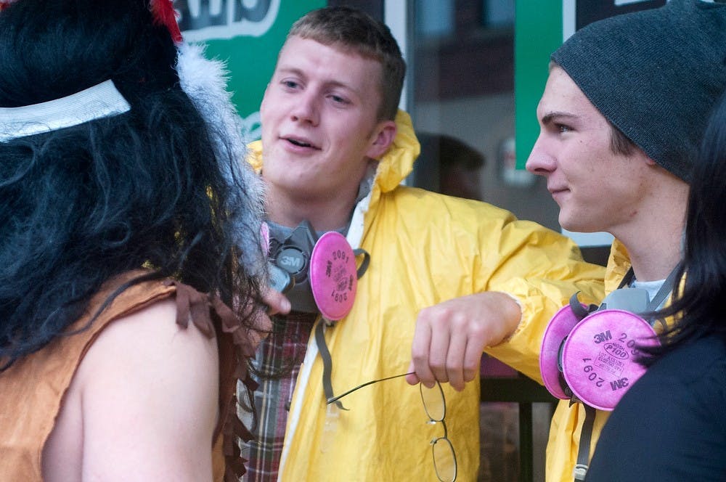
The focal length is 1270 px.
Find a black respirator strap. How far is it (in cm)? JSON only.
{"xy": [325, 362], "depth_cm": 151.0}
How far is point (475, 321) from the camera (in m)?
1.31
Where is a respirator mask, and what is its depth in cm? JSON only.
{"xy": [596, 349], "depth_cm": 121.8}
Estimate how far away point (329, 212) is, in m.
1.68
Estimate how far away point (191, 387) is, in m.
0.93
